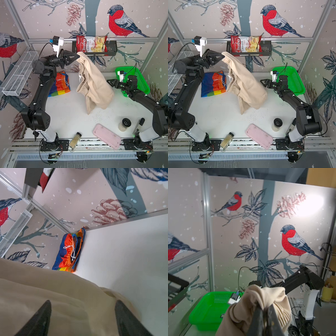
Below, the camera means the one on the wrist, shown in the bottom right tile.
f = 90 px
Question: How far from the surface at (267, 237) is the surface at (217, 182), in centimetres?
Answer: That's roughly 52.7 centimetres.

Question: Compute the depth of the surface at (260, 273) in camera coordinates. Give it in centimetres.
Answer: 86.7 centimetres or so.

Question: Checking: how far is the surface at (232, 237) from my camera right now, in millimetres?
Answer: About 809 millimetres from the camera.

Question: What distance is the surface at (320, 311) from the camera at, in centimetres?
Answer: Depth: 74.3 centimetres.

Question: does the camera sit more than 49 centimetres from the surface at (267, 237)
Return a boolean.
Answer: true

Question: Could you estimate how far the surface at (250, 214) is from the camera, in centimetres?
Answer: That's 73.8 centimetres.

